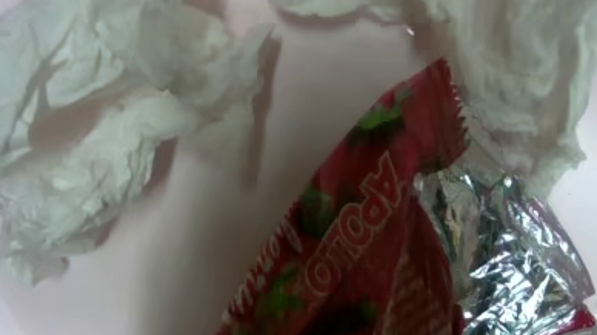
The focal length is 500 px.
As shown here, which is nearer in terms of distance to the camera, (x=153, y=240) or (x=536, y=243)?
(x=536, y=243)

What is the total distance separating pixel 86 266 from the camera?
4.74 inches

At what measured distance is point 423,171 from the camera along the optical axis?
8.2cm

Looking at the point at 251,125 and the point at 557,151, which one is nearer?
the point at 557,151

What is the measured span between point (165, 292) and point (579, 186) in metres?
0.094

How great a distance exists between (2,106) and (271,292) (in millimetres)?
60

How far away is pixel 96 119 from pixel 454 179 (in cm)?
7.1

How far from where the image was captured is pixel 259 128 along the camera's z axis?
0.358 feet

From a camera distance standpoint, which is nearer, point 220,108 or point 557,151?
point 557,151

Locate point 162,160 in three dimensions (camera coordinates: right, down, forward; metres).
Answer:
(-0.029, -0.001, 0.114)

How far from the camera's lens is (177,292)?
0.118 m

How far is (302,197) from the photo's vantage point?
3.72 inches

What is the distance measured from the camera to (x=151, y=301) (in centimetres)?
12.0

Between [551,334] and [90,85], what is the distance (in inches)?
3.96

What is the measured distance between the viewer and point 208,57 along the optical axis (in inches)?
4.06

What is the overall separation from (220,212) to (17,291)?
52 millimetres

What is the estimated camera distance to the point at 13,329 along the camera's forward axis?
12.3 centimetres

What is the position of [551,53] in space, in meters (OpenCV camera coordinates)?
(0.037, -0.017, 0.071)

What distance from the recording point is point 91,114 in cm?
10.6

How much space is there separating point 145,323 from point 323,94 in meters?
0.068

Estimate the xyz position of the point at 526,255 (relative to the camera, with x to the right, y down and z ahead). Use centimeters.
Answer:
(4.2, 1.6, 8.8)
